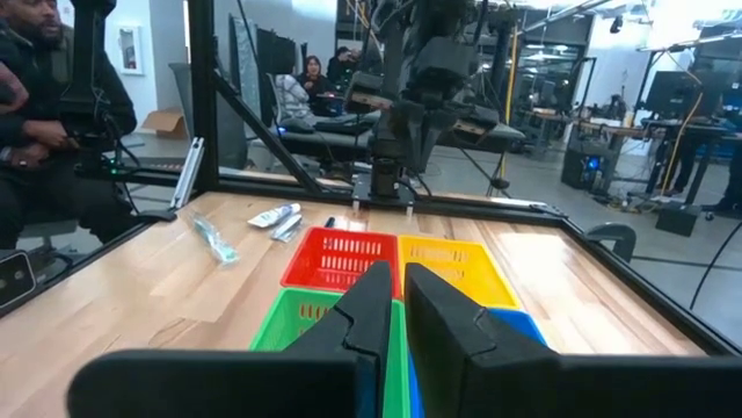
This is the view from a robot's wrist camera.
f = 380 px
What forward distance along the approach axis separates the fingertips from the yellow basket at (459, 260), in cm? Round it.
34cm
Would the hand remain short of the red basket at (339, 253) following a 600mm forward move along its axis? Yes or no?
no
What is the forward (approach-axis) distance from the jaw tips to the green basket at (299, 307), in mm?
195mm
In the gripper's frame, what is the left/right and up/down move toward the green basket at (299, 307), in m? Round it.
0.07m left, then 0.15m down
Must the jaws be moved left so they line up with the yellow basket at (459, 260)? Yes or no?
no
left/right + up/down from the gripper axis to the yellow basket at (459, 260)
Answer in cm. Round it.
11cm right, then 18cm down
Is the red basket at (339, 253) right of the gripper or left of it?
left
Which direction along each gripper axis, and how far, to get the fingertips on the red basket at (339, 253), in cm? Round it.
5cm left, then 17cm down, then 34cm forward
